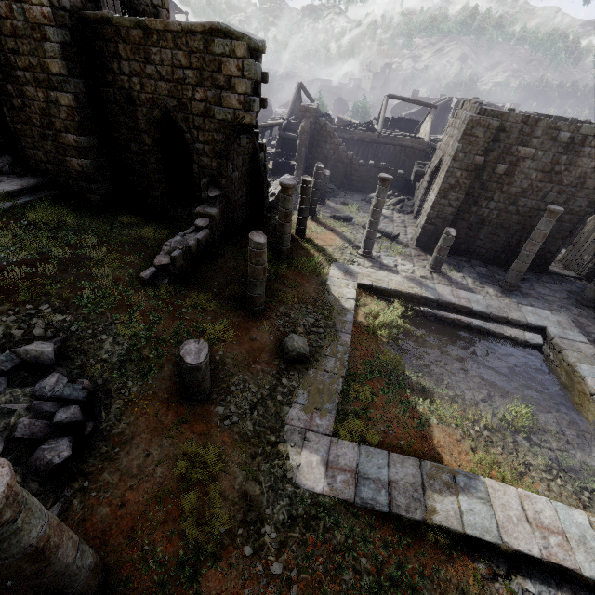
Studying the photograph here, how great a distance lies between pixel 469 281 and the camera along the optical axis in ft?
47.7

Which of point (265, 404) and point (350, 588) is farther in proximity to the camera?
point (265, 404)

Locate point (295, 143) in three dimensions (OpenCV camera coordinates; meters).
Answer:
(-0.23, -15.53, 30.03)

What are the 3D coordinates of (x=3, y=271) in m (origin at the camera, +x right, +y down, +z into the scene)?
(-7.61, -0.66, 7.69)

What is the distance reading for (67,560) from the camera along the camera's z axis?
3.50 m

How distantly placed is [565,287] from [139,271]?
19.4 meters

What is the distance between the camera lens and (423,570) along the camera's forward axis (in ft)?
17.2

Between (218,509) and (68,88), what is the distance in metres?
12.9

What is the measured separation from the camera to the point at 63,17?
902 centimetres

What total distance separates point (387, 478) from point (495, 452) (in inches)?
134

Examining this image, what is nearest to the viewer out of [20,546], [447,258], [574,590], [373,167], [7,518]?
[7,518]

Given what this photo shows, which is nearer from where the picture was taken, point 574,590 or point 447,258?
point 574,590

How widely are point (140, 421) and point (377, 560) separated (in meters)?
5.20

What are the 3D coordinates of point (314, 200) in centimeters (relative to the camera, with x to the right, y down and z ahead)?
(103, -579, 1773)

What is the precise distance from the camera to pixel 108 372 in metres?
6.75

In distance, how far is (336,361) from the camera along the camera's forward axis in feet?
29.2

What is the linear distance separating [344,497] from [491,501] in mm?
3066

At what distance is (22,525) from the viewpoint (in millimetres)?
2789

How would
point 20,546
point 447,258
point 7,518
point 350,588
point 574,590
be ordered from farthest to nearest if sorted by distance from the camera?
point 447,258
point 574,590
point 350,588
point 20,546
point 7,518

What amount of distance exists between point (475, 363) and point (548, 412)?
227cm

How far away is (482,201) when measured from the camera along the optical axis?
15.1m

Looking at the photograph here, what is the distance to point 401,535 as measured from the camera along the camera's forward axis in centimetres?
565

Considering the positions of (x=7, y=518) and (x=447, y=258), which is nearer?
(x=7, y=518)
